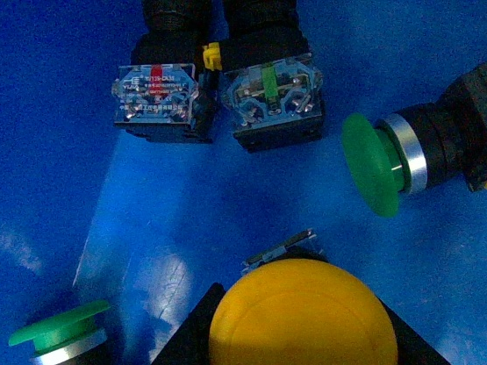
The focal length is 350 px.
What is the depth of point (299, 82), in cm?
12.1
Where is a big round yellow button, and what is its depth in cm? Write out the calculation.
Location: (303, 348)
Edge pixels: (210, 339), (395, 339)
Size in the image = 395 - 210 = 185 px
Actual size: about 3.9 cm
Depth = focal length * actual size / size in the image = 350 * 3.9 / 185 = 7.4 cm
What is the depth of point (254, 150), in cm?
14.7
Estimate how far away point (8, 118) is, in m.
0.12
